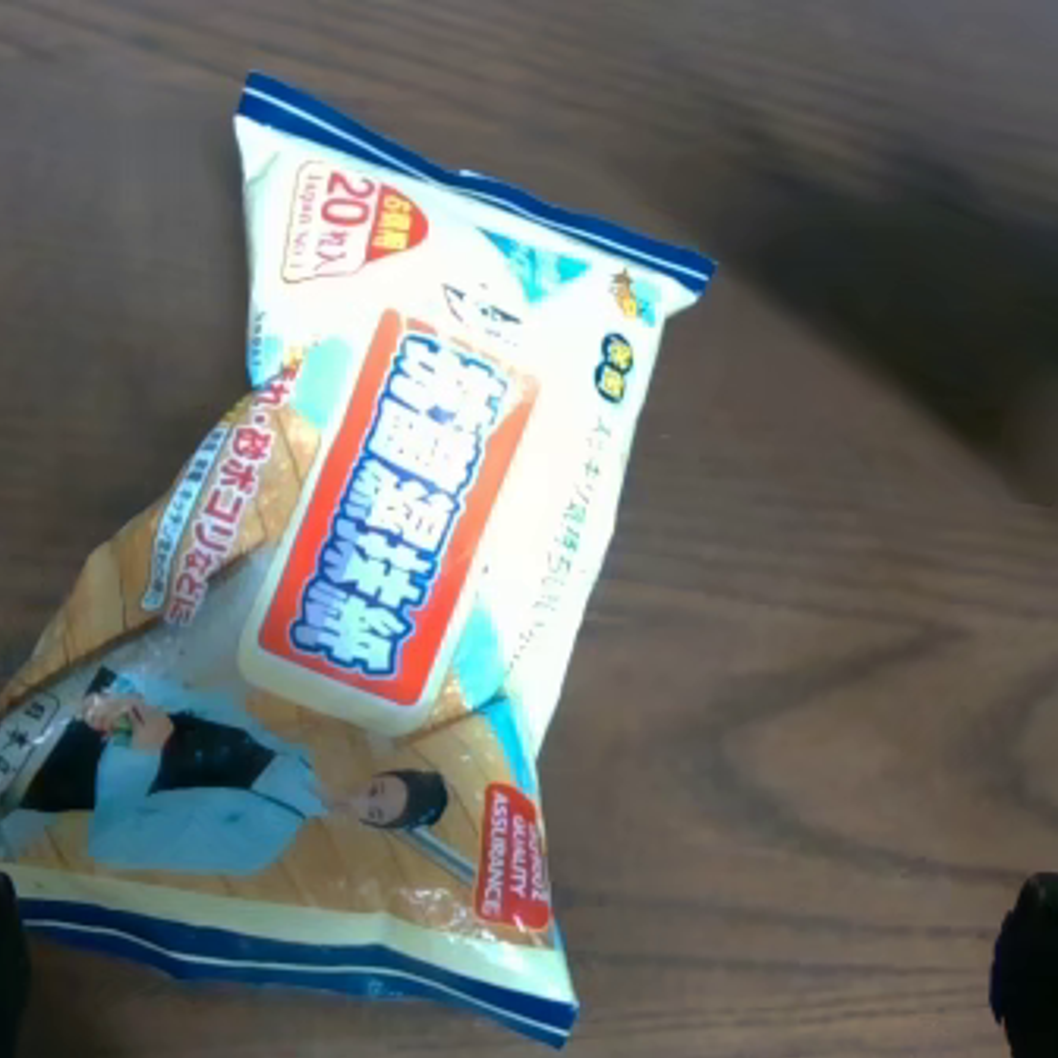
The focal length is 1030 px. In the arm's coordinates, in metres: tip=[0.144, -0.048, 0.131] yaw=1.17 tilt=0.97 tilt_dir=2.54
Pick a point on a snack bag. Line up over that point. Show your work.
Snack bag: at (240, 788)
Where the gripper would land: (305, 1021)
Error right in the image ~ -0.021 m
Error up in the image ~ 0.040 m
Image right, in the arm's axes = (cos(yaw), sin(yaw)) = (cos(1.17), sin(1.17)) = (0.390, 0.921)
Image up, in the arm's axes = (-sin(yaw), cos(yaw)) = (-0.921, 0.390)
Move = error right * image right + error up * image up = -0.021 * (0.390, 0.921) + 0.040 * (-0.921, 0.390) = (-0.045, -0.004) m
Goal = tip + move = (0.144, -0.048) + (-0.045, -0.004) = (0.099, -0.052) m
Length of the move = sqrt((-0.045)**2 + (-0.004)**2) = 0.045 m
Already lined up (within 0.02 m)? 0.045 >= 0.02, so no
